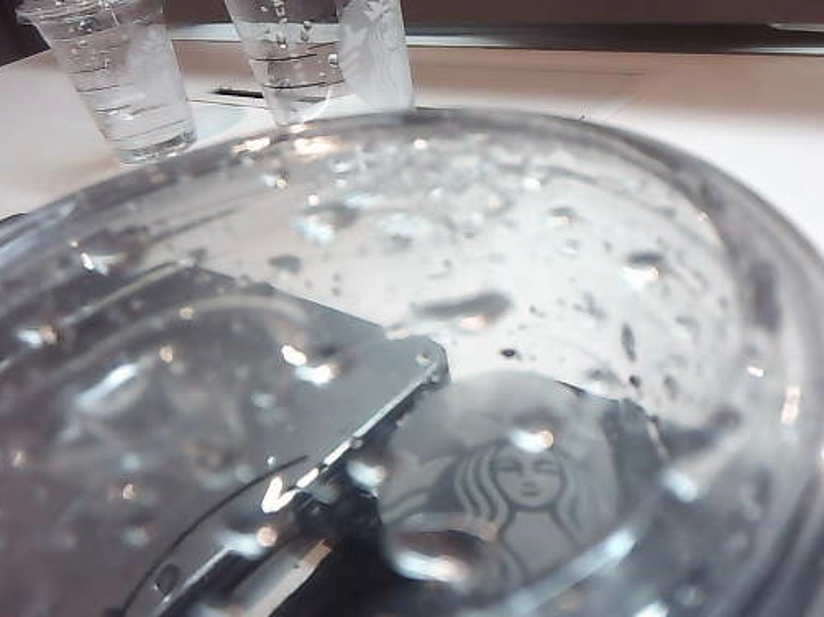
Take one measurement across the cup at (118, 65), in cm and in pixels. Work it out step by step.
Physical size ~ 7.1 cm
Edge pixels: (79, 93), (166, 32)
Size in pixels = sqrt((166 - 79)**2 + (93 - 32)**2) = 106 px
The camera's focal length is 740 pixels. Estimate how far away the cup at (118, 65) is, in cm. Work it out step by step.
Distance from the camera = focal length * physical size / size in pixels = 740 * 7.1 / 106 = 49.6 cm
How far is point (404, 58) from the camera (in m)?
0.364
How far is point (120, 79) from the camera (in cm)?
49.1
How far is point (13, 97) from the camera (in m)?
0.796
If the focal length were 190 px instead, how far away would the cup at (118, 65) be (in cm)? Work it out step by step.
Distance from the camera = focal length * physical size / size in pixels = 190 * 7.1 / 106 = 12.7 cm
